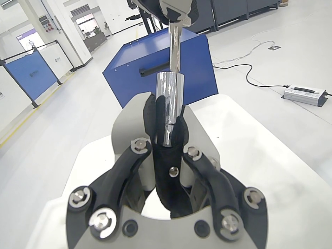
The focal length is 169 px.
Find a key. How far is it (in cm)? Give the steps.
Pixel: (174, 51)
Edge pixels: (175, 72), (176, 23)
Apparent size = √((176 - 175)² + (72 - 23)²) = 49 px
Actual size ≈ 3.3 cm
Depth = focal length × actual size / apparent size = 169 × 3.3 / 49 = 11.4 cm
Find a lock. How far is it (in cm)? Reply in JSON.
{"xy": [169, 96], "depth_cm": 11.3}
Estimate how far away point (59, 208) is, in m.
0.390
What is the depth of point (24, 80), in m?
3.696
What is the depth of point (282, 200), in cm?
28.5
